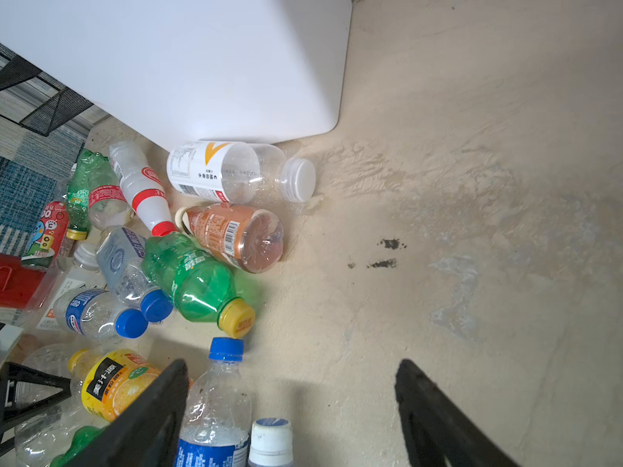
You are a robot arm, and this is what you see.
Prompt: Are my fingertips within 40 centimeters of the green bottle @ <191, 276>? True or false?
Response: true

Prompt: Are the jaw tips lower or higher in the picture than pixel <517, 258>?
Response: lower

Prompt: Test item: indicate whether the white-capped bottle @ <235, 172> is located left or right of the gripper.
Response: left

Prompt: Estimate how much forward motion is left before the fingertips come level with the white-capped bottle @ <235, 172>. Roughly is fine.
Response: about 9 inches

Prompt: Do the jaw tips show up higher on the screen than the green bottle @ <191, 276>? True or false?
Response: false

